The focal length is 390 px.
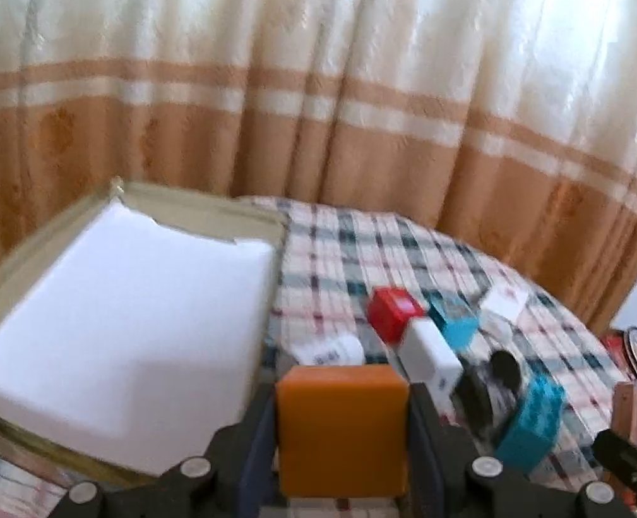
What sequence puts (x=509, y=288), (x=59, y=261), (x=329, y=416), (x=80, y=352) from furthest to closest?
(x=509, y=288) > (x=59, y=261) > (x=80, y=352) > (x=329, y=416)

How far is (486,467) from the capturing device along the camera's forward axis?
0.227 ft

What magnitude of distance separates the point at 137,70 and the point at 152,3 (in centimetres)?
9.7

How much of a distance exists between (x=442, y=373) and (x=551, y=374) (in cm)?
14.8

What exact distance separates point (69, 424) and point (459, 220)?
60.7 cm

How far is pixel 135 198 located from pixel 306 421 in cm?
34.5

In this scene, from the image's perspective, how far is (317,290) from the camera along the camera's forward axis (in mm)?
364

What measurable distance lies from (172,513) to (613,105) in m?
0.877

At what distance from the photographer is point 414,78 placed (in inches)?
19.76

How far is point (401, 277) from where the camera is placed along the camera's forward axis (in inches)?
16.33

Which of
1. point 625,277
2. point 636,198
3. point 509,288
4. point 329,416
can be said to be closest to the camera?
point 329,416

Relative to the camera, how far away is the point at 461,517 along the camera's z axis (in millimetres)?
61

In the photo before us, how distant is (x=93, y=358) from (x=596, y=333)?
1.001 metres

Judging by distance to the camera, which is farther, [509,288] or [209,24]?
[209,24]

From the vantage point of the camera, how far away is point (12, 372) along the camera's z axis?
0.182 meters

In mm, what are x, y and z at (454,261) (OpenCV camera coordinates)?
(168, 2, 459)

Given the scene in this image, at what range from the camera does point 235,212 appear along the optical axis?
0.378m

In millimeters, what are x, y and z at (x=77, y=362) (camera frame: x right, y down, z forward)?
(-157, 62, 208)

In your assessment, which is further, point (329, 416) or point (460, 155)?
point (460, 155)

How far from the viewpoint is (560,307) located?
40.8cm

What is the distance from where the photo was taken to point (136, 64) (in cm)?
43.5

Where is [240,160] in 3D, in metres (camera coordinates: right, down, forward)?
(-0.118, -0.150, 0.561)
